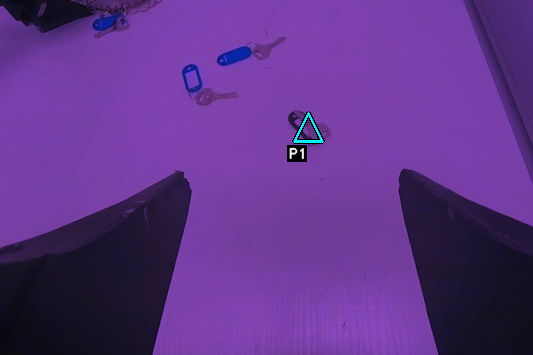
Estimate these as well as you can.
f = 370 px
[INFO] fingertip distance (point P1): 11.1 inches
